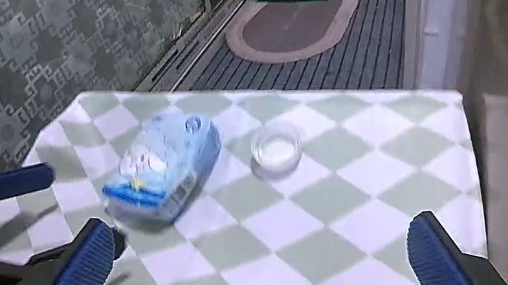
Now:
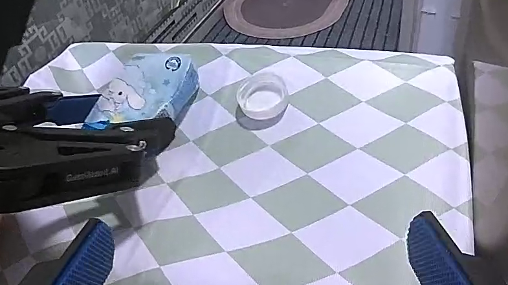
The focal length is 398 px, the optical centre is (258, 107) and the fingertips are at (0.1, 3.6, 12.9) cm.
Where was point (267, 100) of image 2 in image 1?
[282, 150]
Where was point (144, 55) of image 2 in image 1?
[161, 113]
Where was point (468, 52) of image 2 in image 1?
[477, 83]
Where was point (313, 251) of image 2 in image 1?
out of view
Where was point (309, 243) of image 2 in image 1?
out of view
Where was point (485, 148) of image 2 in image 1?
[499, 188]
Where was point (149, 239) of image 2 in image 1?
out of view
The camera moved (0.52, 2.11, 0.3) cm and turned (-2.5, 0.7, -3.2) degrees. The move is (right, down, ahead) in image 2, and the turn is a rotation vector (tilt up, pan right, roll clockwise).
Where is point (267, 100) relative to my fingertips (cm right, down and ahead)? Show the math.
Match in image 1: (282, 150)
Lens distortion: small
With the camera's turn undone = (282, 150) rotated by (2.5, -0.7, 3.2) degrees = (275, 134)
Parallax in y = 134 - 100 = 34 px
Pixels from centre = 134 - 107 = 27 px
Depth = (focal length * move down - pixels from centre * move ahead) / parallax = (398 * 2.11 - 27 * 0.3) / 34 = (839.78 - 8.1) / 34 = 831.68 / 34 = 24.5 cm
Right of the camera = (x - centre x) * depth / focal length = (267 - 258) * 24.5 / 398 = 0.6 cm
Down from the camera = (y - centre y) * depth / focal length = (100 - 107) * 24.5 / 398 = -0.4 cm
From the fingertips = (right, down, depth) - fingertips = (0.6, -0.4, 24.5) - (0.1, 3.6, 12.9) = (0.5, -4.0, 11.6) cm
Between the fingers? no
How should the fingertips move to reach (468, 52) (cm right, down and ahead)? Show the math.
Match in image 1: (477, 83)
Lens distortion: too large to triangulate
Depth by eye: about 22.8 cm
Right of the camera: about 13.5 cm
Down from the camera: about -3.5 cm
From the fingertips = (right, down, depth) - fingertips = (13.5, -3.5, 22.8) - (0.1, 3.6, 12.9) = (13.4, -7.1, 9.9) cm
Between the fingers? no
